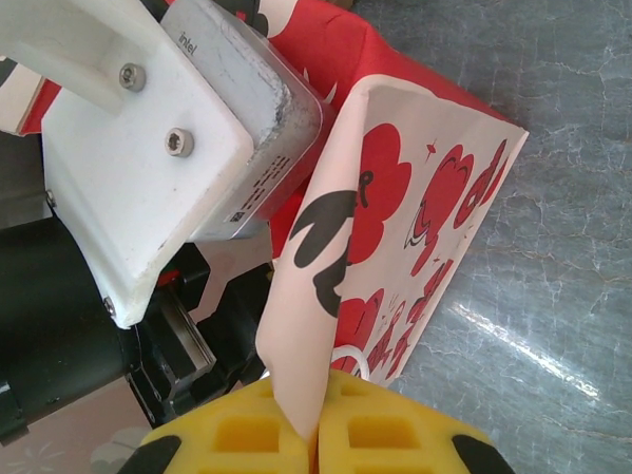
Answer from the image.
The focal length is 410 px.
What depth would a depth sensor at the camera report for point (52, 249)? Maybe 0.111 m.
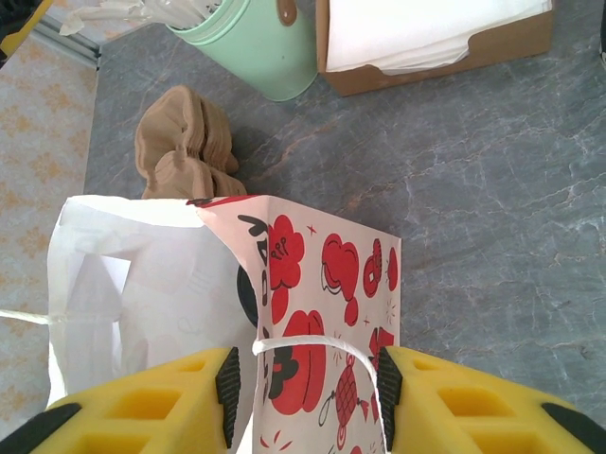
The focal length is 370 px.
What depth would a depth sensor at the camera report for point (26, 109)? Maybe 0.678 m.
